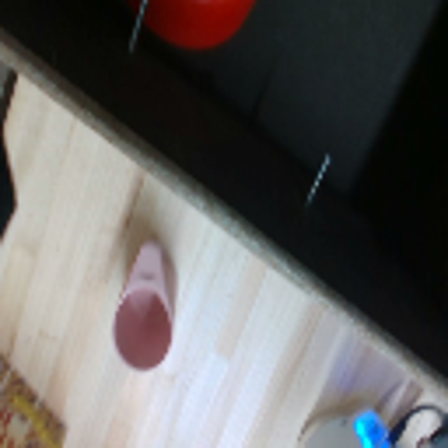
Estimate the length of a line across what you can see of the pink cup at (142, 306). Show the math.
Physical size ≈ 6.6 cm
Opposite edges: (120, 306), (169, 306)
Size in the image = 169 - 120 = 49 px
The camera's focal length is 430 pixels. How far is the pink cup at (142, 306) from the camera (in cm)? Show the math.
Distance from the camera = focal length * physical size / size in the image = 430 * 6.6 / 49 = 57.9 cm
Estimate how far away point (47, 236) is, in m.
0.61
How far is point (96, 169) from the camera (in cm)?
58.9
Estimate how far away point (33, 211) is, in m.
0.60
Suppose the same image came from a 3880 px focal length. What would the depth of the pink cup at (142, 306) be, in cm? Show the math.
Distance from the camera = focal length * physical size / size in the image = 3880 * 6.6 / 49 = 522.6 cm
